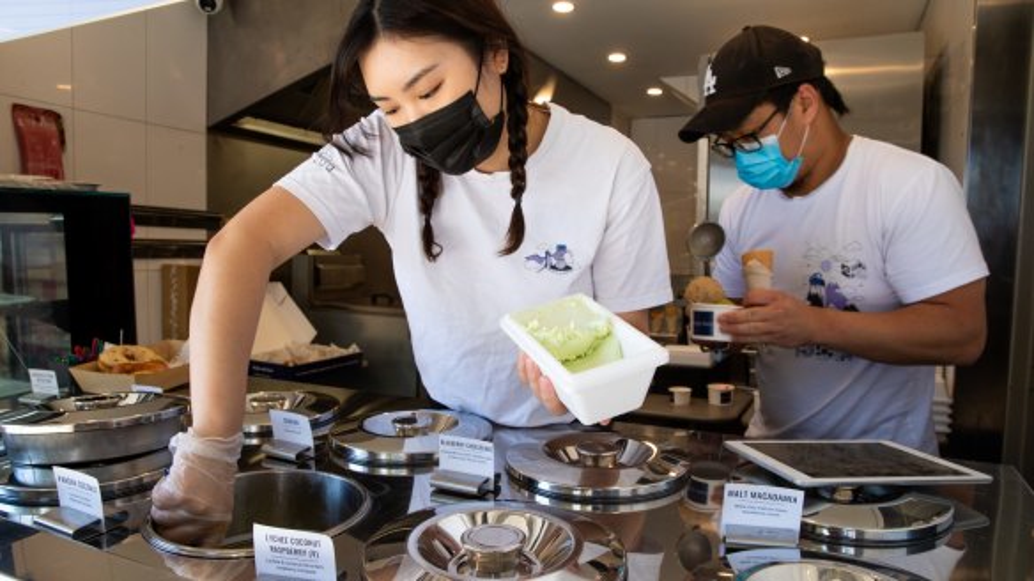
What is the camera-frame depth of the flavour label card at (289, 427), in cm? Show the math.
Edge pixels: (269, 411), (313, 449)
True size parallel to the image plane ≈ 9.0 cm
Size in pixels = √((313 − 269)² + (449 − 411)²) = 58 px
Focal length ≈ 710 px
Depth = focal length × true size ÷ size in pixels = 710 × 9.0 ÷ 58 = 110.2 cm
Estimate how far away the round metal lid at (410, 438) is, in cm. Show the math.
Edge pixels: (329, 436), (490, 436)
True size parallel to the image plane ≈ 25.3 cm
Size in pixels = 490 − 329 = 161 px
Depth = focal length × true size ÷ size in pixels = 710 × 25.3 ÷ 161 = 111.6 cm
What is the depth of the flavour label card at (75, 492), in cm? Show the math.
Edge pixels: (67, 468), (78, 525)
True size parallel to the image plane ≈ 6.9 cm
Size in pixels = √((78 − 67)² + (525 − 468)²) = 58 px
Depth = focal length × true size ÷ size in pixels = 710 × 6.9 ÷ 58 = 84.5 cm
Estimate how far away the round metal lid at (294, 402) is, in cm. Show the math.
Edge pixels: (244, 414), (337, 411)
True size parallel to the image plane ≈ 17.0 cm
Size in pixels = √((337 − 244)² + (414 − 411)²) = 93 px
Depth = focal length × true size ÷ size in pixels = 710 × 17.0 ÷ 93 = 129.8 cm
